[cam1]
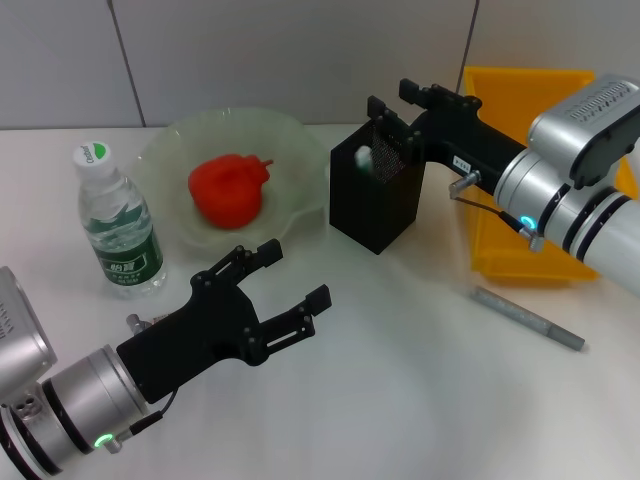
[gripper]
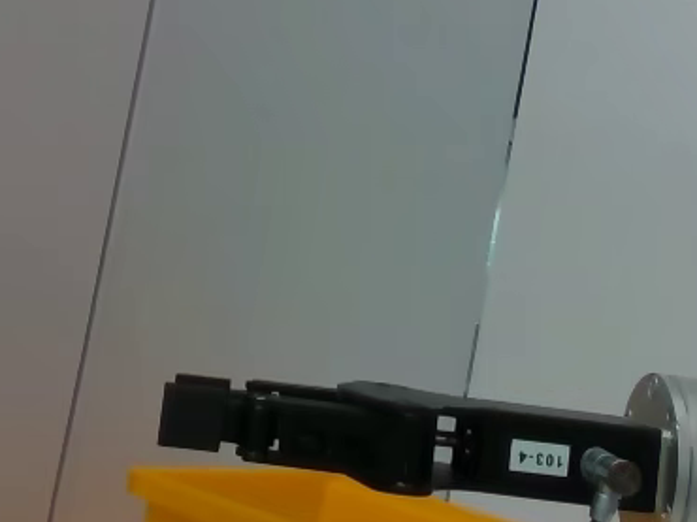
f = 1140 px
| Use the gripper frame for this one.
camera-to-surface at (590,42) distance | 0.87 m |
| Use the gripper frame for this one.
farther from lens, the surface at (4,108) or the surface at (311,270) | the surface at (311,270) |
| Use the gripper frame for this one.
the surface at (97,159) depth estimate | 0.53 m |
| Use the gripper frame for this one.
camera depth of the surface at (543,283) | 0.87 m |
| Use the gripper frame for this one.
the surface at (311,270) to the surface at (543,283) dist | 0.25 m |
